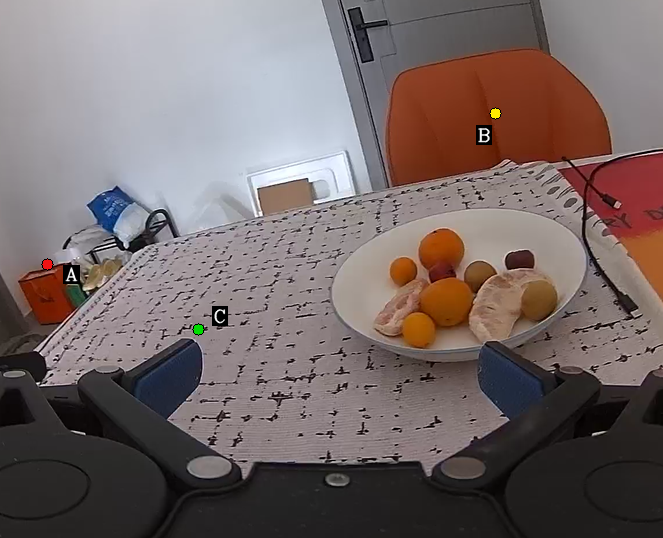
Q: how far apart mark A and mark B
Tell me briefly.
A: Just about 2633 mm.
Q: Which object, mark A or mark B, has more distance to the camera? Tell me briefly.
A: That would be mark A.
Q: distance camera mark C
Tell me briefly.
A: Approximately 419 mm.
